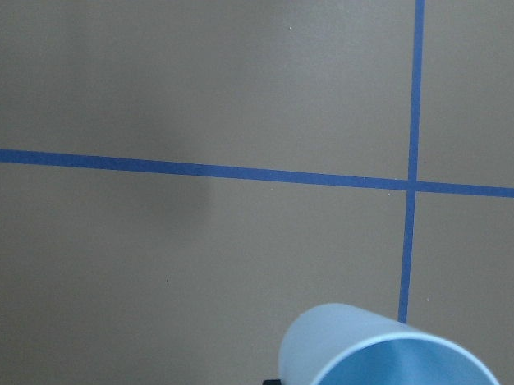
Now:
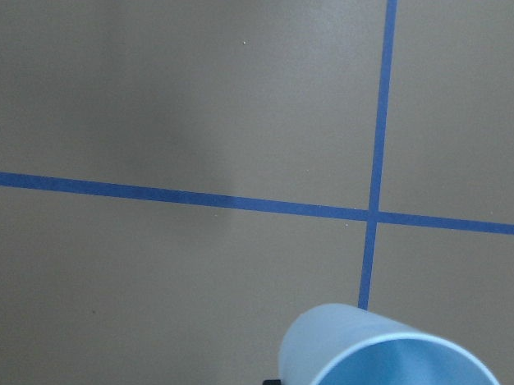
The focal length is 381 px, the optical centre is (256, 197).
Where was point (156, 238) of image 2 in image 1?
[219, 211]
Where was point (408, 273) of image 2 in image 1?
[445, 238]
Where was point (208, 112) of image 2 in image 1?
[261, 93]
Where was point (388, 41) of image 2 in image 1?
[420, 22]
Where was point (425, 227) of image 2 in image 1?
[459, 195]
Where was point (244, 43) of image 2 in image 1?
[290, 27]
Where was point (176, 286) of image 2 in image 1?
[239, 255]
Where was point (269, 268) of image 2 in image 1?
[321, 236]
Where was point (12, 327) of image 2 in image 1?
[94, 298]
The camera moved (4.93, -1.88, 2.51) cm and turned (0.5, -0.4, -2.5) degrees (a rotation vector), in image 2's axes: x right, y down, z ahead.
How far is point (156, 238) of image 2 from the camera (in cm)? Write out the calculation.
In image 1: (219, 211)
Lens distortion: small
With the camera's turn undone = (219, 211) rotated by (-0.5, 0.4, 2.5) degrees = (221, 213)
Parallax in x = 221 - 156 = 65 px
Pixels from centre = 221 - 256 = -35 px
Depth = (focal length * move right - pixels from centre * move ahead) / parallax = (381 * 4.93 - (-35) * 2.51) / 65 = (1878.33 - (-87.85)) / 65 = 1966.18 / 65 = 30.2 cm
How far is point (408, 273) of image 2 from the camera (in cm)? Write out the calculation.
In image 1: (445, 238)
Lens distortion: small
With the camera's turn undone = (445, 238) rotated by (-0.5, 0.4, 2.5) degrees = (446, 250)
Parallax in x = 446 - 408 = 38 px
Pixels from centre = 446 - 256 = 190 px
Depth = (focal length * move right - pixels from centre * move ahead) / parallax = (381 * 4.93 - 190 * 2.51) / 38 = (1878.33 - 476.9) / 38 = 1401.43 / 38 = 36.9 cm
